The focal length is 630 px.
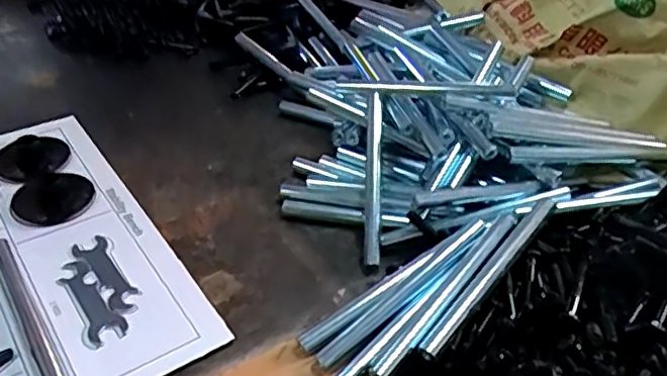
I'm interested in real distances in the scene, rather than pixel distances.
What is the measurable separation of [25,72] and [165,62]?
0.177 metres

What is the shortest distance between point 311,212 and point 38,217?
0.250 m

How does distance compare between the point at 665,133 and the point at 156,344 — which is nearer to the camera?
the point at 156,344

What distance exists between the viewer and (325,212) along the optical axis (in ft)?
1.961

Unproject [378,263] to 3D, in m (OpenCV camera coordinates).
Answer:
(0.040, 0.066, 0.553)

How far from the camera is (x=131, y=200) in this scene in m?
0.610

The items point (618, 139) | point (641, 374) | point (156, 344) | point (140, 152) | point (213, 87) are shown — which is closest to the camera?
point (641, 374)

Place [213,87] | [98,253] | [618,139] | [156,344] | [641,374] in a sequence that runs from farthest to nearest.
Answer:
[213,87], [618,139], [98,253], [156,344], [641,374]

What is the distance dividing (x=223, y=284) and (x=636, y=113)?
0.433 meters

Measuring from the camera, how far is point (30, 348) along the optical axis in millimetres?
463

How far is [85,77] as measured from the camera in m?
0.846

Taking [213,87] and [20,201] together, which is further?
[213,87]

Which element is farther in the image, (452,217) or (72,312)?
(452,217)

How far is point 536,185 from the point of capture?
581 millimetres

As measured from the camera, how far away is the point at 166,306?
19.60 inches

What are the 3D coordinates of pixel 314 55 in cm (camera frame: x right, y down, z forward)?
(-2.5, -17.6, 83.2)

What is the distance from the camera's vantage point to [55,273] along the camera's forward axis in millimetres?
521

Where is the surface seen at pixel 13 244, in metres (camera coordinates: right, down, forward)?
(-0.281, 0.049, 0.552)

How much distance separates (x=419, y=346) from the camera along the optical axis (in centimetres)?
43.8

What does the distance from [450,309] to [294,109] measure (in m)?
0.379

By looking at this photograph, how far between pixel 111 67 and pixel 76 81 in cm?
5.7

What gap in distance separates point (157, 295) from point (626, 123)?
0.477m

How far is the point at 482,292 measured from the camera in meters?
0.460
